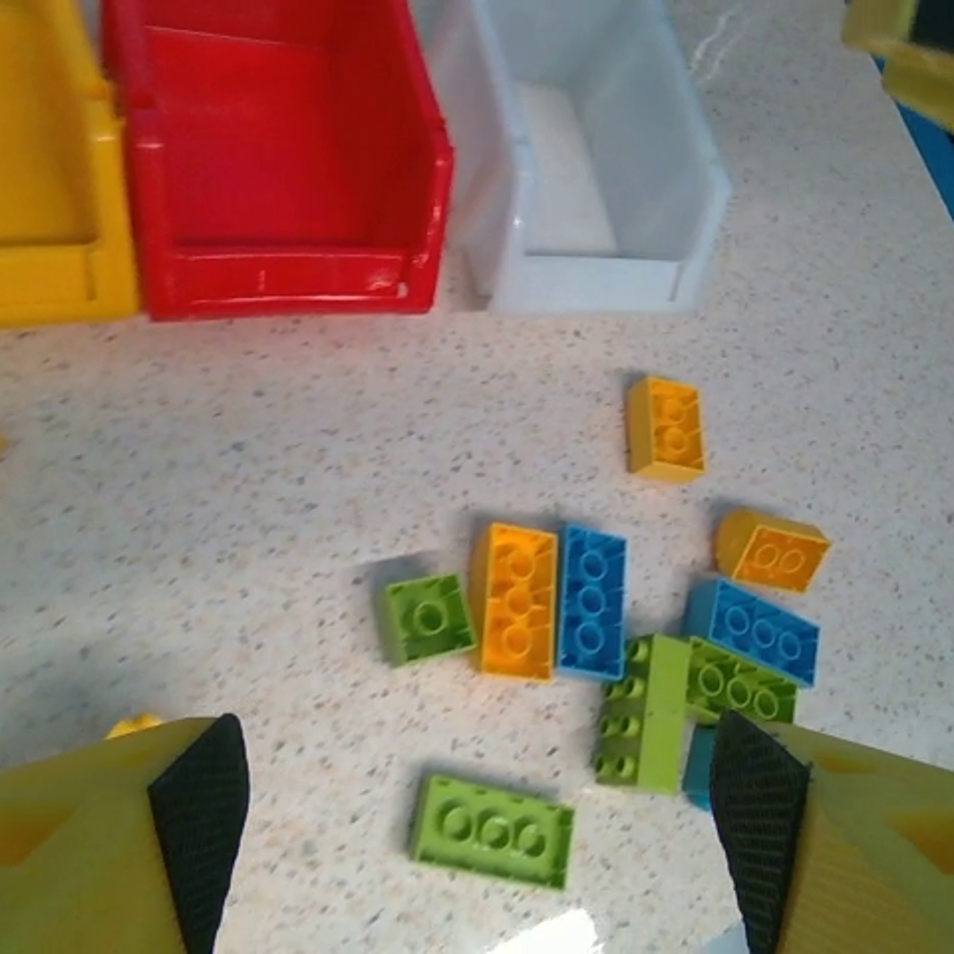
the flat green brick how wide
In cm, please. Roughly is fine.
3 centimeters

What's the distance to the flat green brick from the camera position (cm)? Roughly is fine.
Roughly 30 centimeters from the viewpoint.

